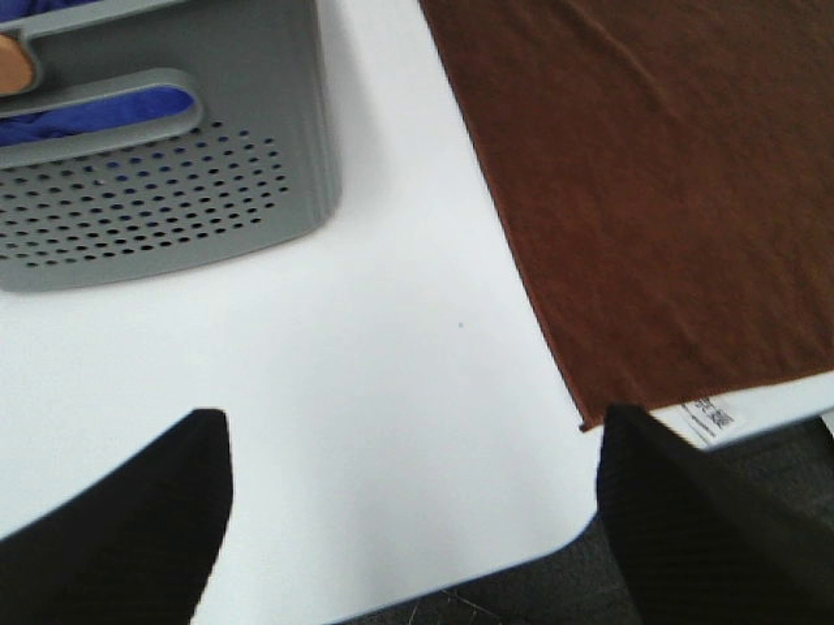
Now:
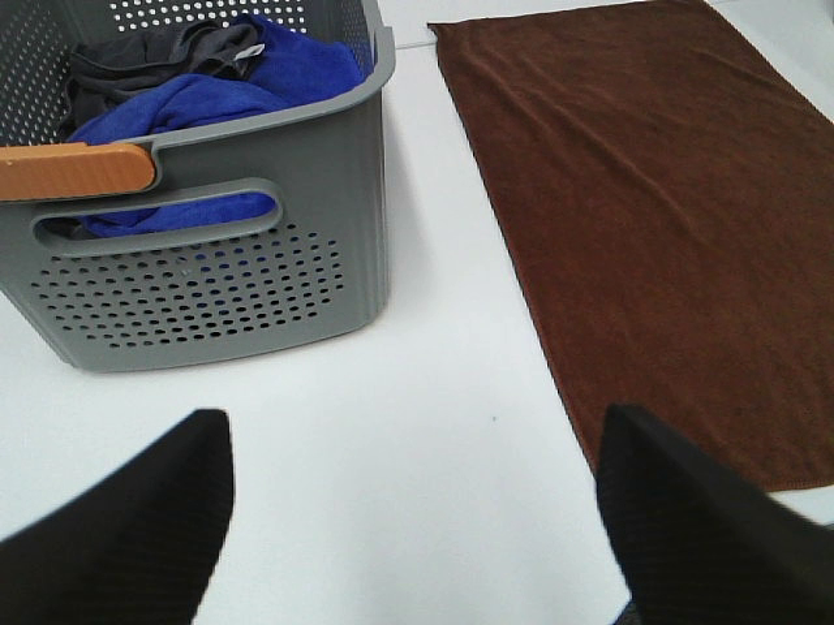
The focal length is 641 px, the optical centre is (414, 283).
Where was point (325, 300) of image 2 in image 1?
[268, 204]
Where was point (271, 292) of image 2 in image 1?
[204, 199]
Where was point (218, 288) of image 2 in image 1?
[141, 198]
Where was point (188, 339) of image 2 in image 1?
[116, 254]
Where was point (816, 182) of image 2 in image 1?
[798, 46]
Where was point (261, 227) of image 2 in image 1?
[180, 127]
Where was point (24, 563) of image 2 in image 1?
on the gripper
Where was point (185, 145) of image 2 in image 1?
[67, 31]
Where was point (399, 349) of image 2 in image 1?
[354, 253]
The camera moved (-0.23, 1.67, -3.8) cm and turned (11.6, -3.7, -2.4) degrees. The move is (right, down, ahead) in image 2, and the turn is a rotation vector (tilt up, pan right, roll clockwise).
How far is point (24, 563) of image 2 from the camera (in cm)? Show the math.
Match in image 1: it moves with the camera, so can't triangulate
Depth by eye ~ 7.0 cm
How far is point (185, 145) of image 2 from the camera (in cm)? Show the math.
Match in image 1: (67, 31)
Lens distortion: small
Corrected for the turn = (67, 31) rotated by (-11.6, 3.7, 2.4) degrees = (144, 165)
Parallax in x = 144 - 185 = -41 px
Pixels from centre = 144 - 414 = -270 px
Depth = (focal length * move right - pixels from centre * move ahead) / parallax = (641 * (-0.23) - (-270) * (-3.8)) / (-41) = (-147.43 - 1026) / (-41) = -1173.43 / (-41) = 28.6 cm
